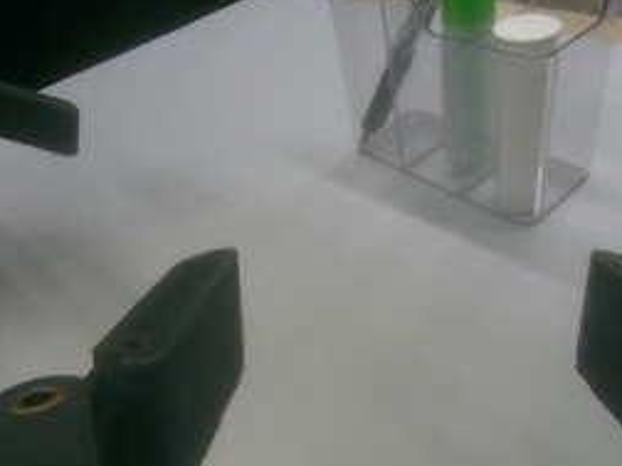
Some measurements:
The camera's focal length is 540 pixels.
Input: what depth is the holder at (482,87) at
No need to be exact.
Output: roughly 0.22 metres
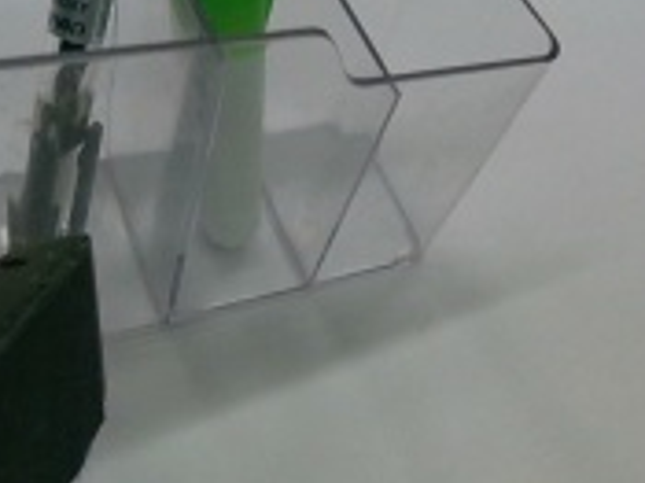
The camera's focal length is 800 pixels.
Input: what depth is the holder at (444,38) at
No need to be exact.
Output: roughly 0.21 metres
